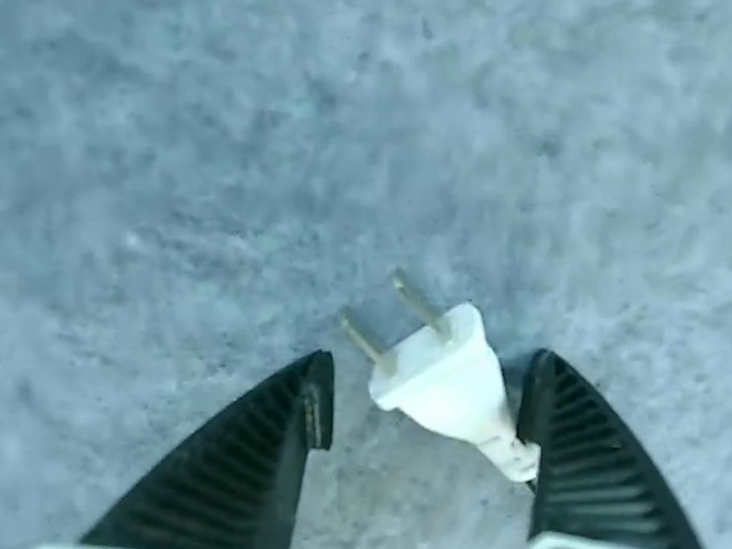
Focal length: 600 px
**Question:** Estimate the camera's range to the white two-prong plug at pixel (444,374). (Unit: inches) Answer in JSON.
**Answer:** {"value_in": 4.2}

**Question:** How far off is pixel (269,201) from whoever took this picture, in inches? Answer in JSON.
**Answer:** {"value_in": 4.1}

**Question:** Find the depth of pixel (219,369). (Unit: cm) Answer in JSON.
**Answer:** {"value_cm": 12.1}

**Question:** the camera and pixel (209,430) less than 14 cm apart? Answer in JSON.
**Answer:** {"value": true}

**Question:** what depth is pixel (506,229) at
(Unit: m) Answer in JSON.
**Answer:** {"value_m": 0.105}

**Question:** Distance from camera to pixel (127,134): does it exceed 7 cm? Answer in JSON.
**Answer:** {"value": true}

